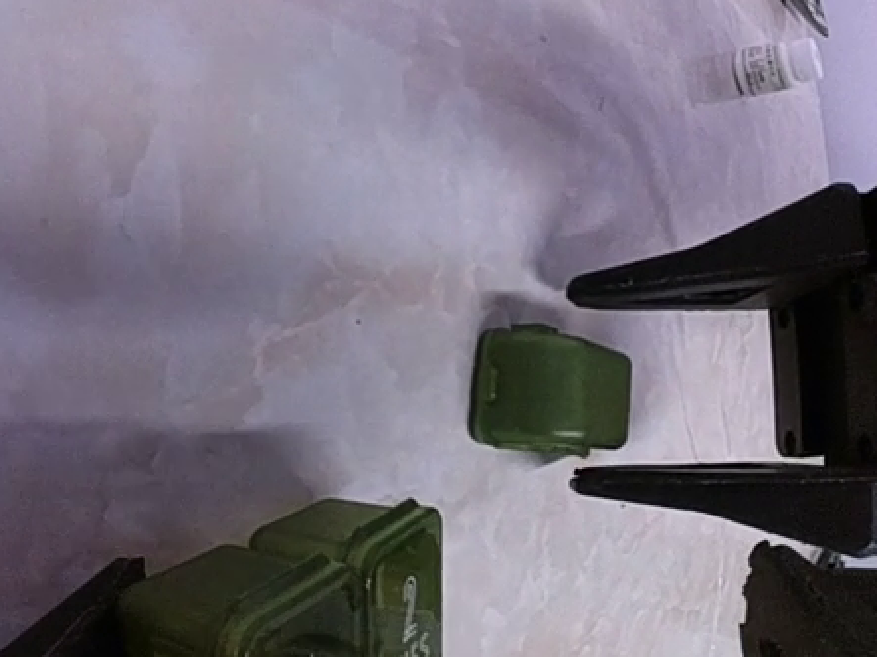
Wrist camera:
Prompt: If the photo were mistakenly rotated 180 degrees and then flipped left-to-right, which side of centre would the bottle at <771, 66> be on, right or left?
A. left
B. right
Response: B.

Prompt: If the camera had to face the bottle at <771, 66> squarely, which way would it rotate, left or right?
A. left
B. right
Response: B.

